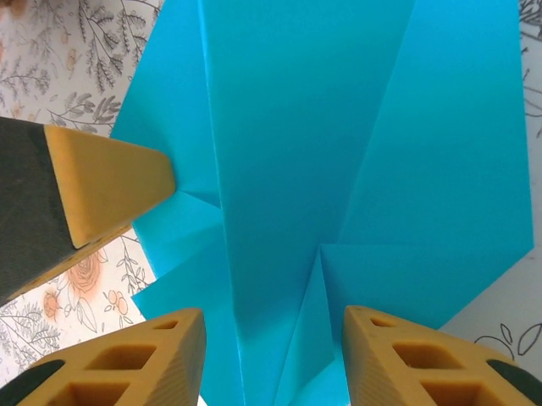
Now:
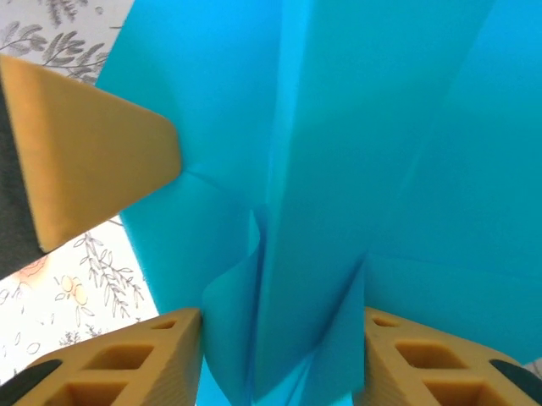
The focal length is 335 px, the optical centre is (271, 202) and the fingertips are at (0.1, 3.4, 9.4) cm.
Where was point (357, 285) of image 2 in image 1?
[316, 274]
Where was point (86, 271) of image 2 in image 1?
[126, 286]
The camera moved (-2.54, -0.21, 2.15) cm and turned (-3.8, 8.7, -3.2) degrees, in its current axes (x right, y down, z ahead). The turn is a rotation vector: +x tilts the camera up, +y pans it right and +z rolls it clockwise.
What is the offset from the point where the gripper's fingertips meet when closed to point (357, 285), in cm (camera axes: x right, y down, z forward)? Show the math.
In image 1: (316, 274)
Lens distortion: small
With the camera's turn undone = (316, 274) rotated by (3.8, -8.7, 3.2) degrees = (261, 251)
Shift in x = 261 − 357 = -96 px
Pixels from centre = 261 − 271 = -10 px
Depth = (focal length × move right − pixels from centre × move ahead) ÷ shift = (335 × (-2.54) − (-10) × 2.15) ÷ (-96) = (-850.9 − (-21.5)) ÷ (-96) = -829.4 ÷ (-96) = 8.6 cm
Right of the camera = (x − centre x) × depth ÷ focal length = (357 − 271) × 8.6 ÷ 335 = 2.2 cm
Down from the camera = (y − centre y) × depth ÷ focal length = (285 − 202) × 8.6 ÷ 335 = 2.1 cm
From the fingertips = (right, down, depth) − fingertips = (2.2, 2.1, 8.6) − (0.1, 3.4, 9.4) = (2.1, -1.3, -0.8) cm
Between the fingers? maybe
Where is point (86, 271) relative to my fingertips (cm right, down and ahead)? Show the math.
In image 1: (126, 286)
Lens distortion: small
With the camera's turn undone = (126, 286) rotated by (3.8, -8.7, 3.2) degrees = (59, 258)
Shift in x = 59 − 86 = -27 px
Pixels from centre = 59 − 271 = -212 px
Depth = (focal length × move right − pixels from centre × move ahead) ÷ shift = (335 × (-2.54) − (-212) × 2.15) ÷ (-27) = (-850.9 − (-455.8)) ÷ (-27) = -395.1 ÷ (-27) = 14.6 cm
Right of the camera = (x − centre x) × depth ÷ focal length = (86 − 271) × 14.6 ÷ 335 = -8.1 cm
Down from the camera = (y − centre y) × depth ÷ focal length = (271 − 202) × 14.6 ÷ 335 = 3.0 cm
From the fingertips = (right, down, depth) − fingertips = (-8.1, 3.0, 14.6) − (0.1, 3.4, 9.4) = (-8.2, -0.4, 5.2) cm
Between the fingers? no
